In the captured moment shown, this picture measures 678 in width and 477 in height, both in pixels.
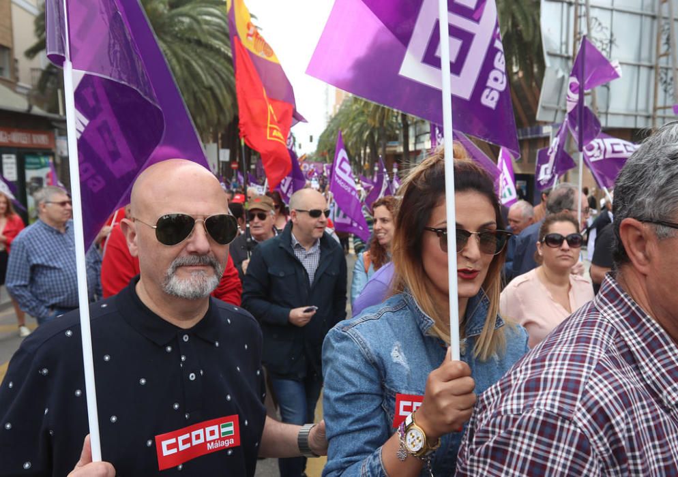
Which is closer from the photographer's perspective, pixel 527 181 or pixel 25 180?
pixel 25 180

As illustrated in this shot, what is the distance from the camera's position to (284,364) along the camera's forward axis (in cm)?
380

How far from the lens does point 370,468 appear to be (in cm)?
140

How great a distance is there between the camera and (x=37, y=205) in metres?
5.04

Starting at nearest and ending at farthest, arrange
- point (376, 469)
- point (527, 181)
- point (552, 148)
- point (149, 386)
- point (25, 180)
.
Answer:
1. point (376, 469)
2. point (149, 386)
3. point (552, 148)
4. point (25, 180)
5. point (527, 181)

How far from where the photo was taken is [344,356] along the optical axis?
5.18 ft

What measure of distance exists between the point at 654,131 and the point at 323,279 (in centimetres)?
297

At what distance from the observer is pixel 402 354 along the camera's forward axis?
1.62m

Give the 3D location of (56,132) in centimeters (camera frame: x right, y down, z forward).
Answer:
(-995, -373, 1900)

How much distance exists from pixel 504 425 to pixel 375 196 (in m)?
8.28

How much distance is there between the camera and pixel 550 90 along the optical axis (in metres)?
13.8

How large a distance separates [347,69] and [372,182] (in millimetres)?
14982

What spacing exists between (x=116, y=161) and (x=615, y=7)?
82.1 ft

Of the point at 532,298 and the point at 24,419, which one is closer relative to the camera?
the point at 24,419

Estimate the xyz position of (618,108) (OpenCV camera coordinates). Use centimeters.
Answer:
(1200, -560, 2314)

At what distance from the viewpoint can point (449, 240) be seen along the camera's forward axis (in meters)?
1.50

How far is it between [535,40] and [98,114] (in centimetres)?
1842

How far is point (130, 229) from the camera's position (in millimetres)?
1959

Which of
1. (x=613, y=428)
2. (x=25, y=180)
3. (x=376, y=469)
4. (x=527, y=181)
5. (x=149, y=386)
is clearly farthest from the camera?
(x=527, y=181)

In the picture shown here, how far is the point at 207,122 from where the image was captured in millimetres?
20094

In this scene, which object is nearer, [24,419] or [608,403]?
[608,403]

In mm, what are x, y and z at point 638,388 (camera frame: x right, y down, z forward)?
(596, 300, 1075)

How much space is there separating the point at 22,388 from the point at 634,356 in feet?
5.43
